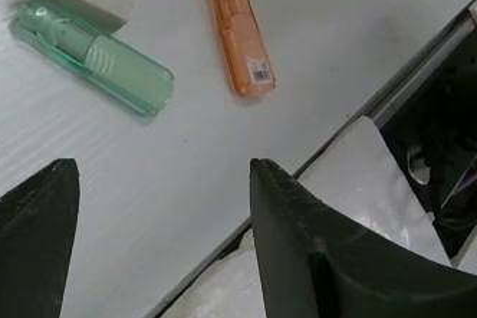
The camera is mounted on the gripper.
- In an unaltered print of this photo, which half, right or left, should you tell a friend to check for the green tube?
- left
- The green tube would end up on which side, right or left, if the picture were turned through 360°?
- left
